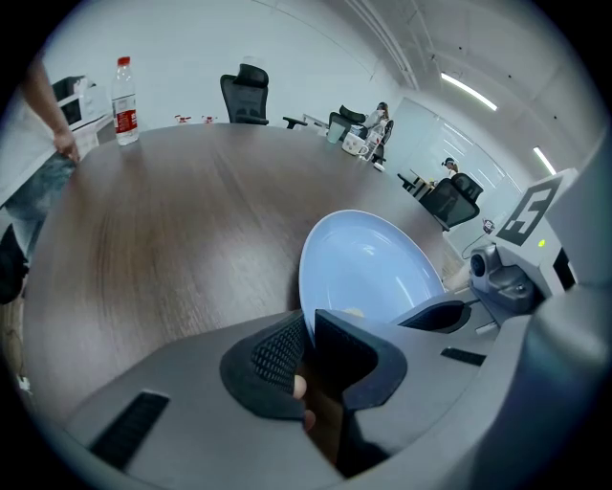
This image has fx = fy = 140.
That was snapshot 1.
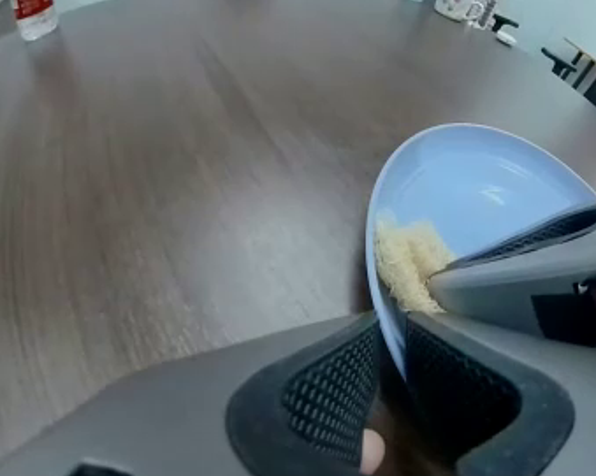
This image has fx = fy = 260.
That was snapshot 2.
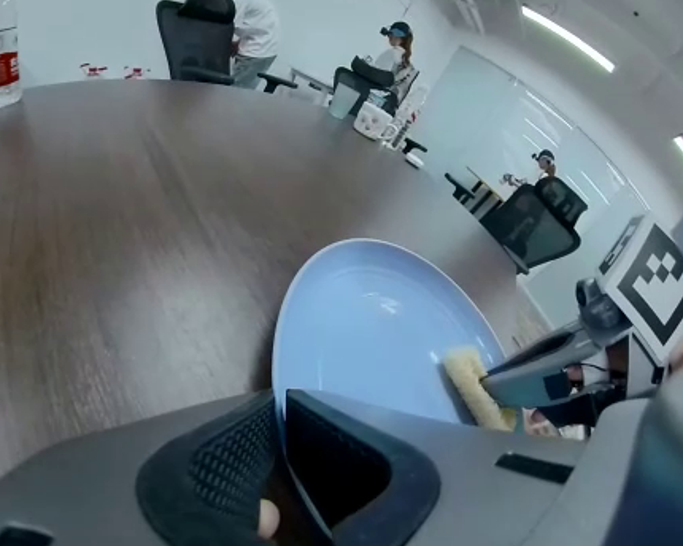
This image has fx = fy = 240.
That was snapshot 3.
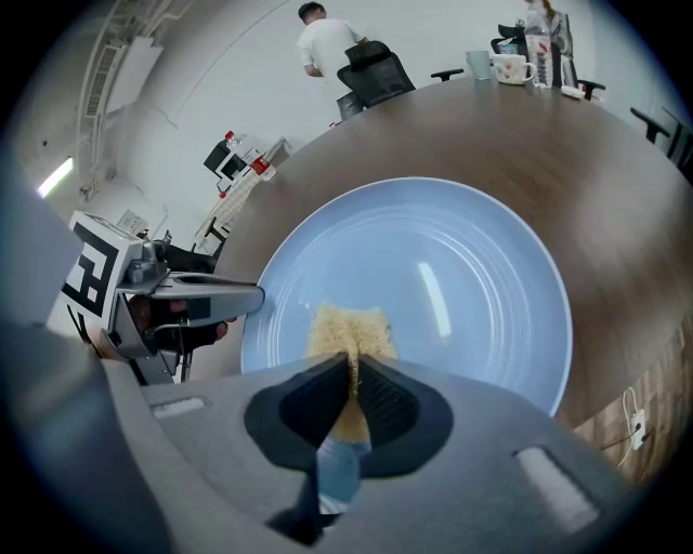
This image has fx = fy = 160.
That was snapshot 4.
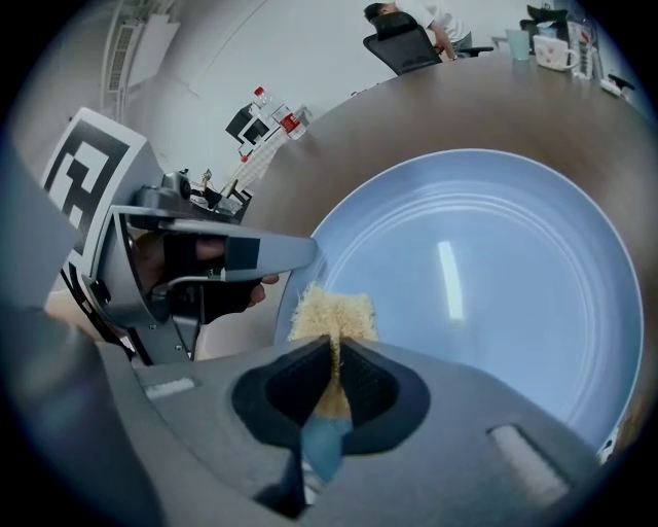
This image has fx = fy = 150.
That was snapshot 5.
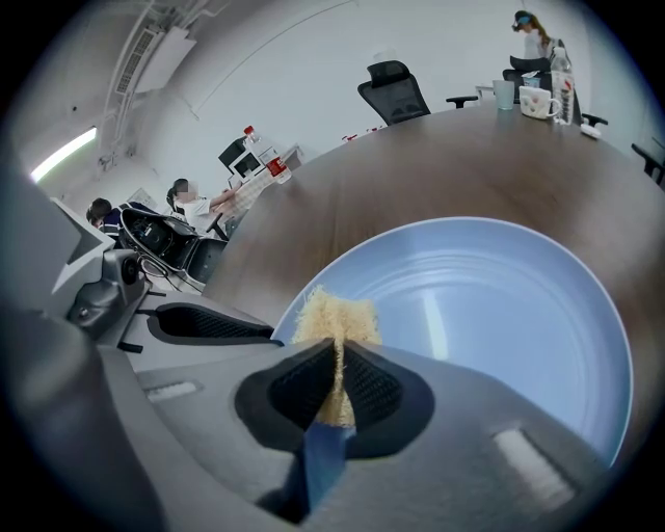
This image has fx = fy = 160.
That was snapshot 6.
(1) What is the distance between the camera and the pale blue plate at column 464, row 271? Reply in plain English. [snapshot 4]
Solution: Roughly 106 mm from the viewpoint.
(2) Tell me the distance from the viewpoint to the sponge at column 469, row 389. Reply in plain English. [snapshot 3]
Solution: It's about 189 mm away.
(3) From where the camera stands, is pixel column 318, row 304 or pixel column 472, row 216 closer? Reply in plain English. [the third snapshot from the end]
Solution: Pixel column 472, row 216 is closer to the camera.
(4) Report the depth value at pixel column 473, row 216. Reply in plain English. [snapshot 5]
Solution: Looks like 94 mm.
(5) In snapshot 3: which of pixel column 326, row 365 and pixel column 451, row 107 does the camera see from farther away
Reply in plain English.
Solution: It would be pixel column 451, row 107.
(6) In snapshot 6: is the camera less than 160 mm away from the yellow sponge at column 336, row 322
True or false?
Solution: True
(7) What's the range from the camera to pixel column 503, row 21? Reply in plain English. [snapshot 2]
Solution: 971 mm from the camera.
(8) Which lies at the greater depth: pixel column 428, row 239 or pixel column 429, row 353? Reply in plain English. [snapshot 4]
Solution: I think pixel column 428, row 239.
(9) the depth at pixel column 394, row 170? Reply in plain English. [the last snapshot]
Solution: Approximately 242 mm.
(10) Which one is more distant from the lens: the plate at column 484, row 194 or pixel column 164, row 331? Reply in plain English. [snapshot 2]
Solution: That's the plate at column 484, row 194.
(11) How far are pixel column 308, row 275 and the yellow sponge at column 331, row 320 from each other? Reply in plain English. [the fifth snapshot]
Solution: It's about 44 mm.
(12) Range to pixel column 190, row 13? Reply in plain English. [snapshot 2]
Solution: It's roughly 315 mm from the lens.
